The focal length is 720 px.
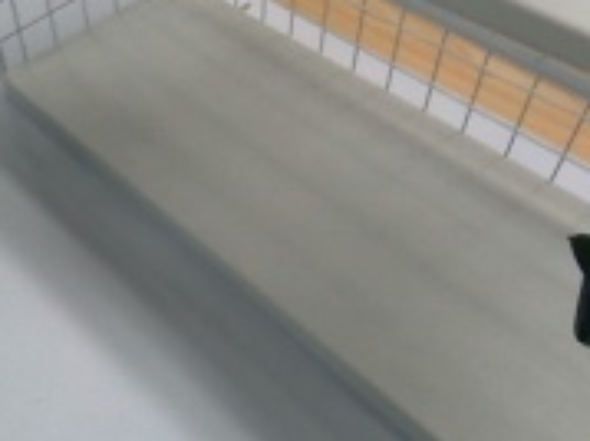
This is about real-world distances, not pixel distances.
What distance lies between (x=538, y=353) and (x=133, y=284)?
0.183 m

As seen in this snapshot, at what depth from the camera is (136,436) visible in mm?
304

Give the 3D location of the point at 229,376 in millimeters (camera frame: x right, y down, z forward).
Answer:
(-30, 69, 324)

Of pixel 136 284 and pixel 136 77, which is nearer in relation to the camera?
pixel 136 284

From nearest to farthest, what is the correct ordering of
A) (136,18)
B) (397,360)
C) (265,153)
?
1. (397,360)
2. (265,153)
3. (136,18)

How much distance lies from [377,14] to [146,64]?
0.174 meters

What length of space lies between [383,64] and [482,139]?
7.9cm

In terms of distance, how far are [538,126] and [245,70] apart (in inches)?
6.80

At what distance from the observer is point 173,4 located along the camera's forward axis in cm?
47.4

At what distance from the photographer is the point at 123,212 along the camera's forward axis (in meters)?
0.377

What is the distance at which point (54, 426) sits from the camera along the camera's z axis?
302 mm

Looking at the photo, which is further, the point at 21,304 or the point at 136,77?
the point at 136,77

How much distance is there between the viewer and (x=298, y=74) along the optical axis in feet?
1.421

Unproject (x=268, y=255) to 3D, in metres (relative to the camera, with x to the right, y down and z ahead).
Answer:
(-0.014, 0.016, 0.349)

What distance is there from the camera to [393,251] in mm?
355

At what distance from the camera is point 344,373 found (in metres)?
0.318

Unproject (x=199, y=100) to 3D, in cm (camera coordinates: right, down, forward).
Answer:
(-5.7, -7.1, 41.5)

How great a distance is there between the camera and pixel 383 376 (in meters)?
0.314

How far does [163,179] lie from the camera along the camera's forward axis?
374mm

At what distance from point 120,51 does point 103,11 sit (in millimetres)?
59

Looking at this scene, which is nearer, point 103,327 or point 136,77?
point 103,327

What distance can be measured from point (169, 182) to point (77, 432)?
5.29 inches

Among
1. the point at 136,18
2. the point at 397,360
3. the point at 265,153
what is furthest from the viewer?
the point at 136,18
